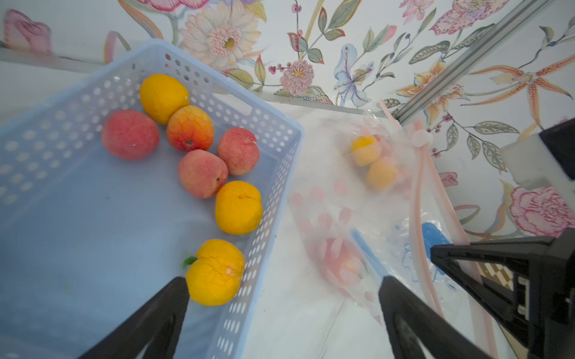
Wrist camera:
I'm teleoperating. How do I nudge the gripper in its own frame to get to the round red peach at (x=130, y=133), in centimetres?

left by 18.1, up by 2.2, forward by 16.9

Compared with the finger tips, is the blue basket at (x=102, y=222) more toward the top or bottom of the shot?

top

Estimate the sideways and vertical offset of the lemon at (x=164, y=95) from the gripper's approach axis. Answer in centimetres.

left by 16.2, up by 5.5

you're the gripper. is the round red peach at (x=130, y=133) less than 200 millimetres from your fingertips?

no

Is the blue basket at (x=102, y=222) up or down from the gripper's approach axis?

down

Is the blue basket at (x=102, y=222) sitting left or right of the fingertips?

left

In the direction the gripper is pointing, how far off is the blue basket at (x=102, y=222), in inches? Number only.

4.6

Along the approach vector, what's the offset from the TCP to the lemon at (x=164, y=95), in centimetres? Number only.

22.6

